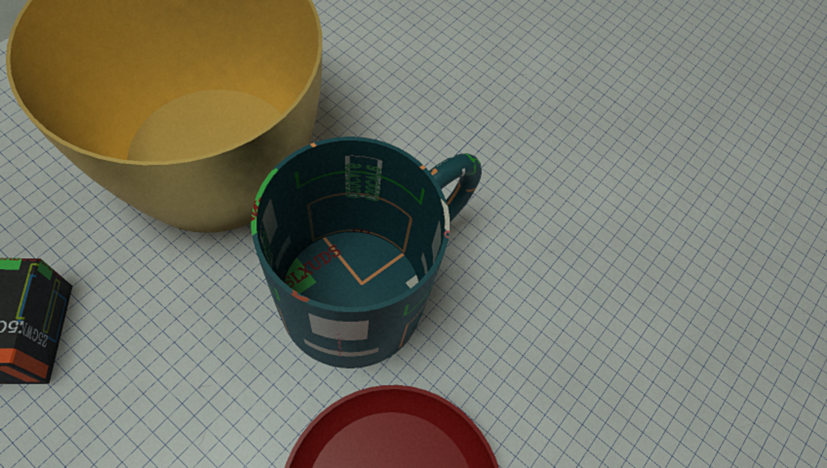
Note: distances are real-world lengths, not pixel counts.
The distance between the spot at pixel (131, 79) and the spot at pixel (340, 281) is 162 mm.
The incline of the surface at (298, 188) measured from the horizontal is 90 degrees.
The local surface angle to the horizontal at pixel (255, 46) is 77 degrees.
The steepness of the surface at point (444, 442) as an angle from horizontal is 1 degree.
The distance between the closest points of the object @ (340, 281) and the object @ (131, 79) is 12 mm.
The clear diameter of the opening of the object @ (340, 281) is 73 mm.
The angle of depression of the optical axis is 63 degrees.
